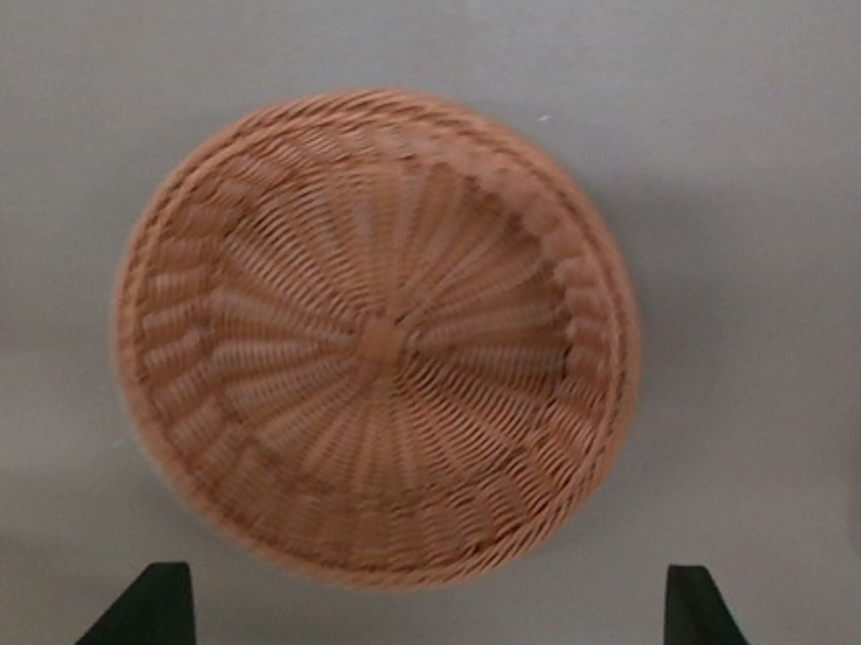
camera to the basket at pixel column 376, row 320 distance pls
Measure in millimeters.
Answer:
484 mm.
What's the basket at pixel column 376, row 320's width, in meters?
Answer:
0.288 m.
